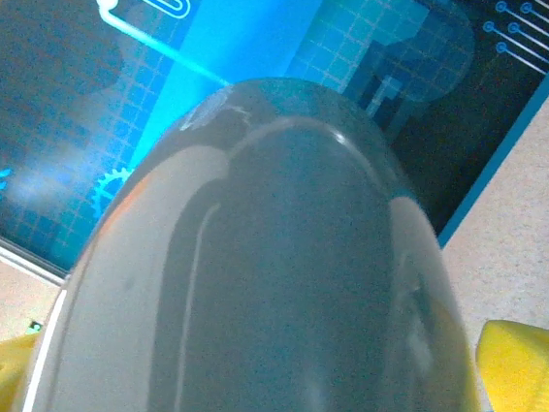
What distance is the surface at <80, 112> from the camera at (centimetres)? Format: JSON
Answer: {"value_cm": 74}
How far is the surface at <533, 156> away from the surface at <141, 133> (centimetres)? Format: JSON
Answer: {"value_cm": 68}
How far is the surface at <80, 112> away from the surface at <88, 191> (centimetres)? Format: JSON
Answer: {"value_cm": 16}
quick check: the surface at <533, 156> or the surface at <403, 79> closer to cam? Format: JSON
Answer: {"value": "surface at <533, 156>"}
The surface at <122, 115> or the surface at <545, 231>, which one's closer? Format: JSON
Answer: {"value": "surface at <545, 231>"}
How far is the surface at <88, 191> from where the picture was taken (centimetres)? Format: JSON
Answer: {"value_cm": 78}
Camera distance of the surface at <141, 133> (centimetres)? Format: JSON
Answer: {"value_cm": 74}
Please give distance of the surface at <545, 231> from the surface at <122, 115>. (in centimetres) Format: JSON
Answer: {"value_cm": 72}
